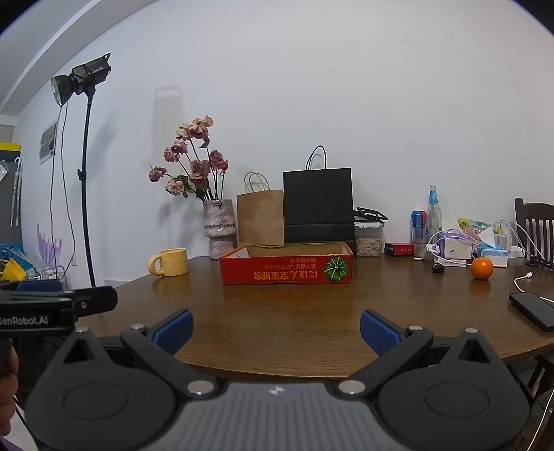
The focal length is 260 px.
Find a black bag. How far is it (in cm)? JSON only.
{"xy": [318, 202], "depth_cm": 91.0}
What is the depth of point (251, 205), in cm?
103.3
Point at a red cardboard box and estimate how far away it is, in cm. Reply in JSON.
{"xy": [318, 262], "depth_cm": 60.0}
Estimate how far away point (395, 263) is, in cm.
75.5
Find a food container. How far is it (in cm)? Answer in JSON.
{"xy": [368, 232], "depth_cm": 89.5}
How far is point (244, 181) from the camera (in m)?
1.071
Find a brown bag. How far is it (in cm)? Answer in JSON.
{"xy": [258, 209], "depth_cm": 101.8}
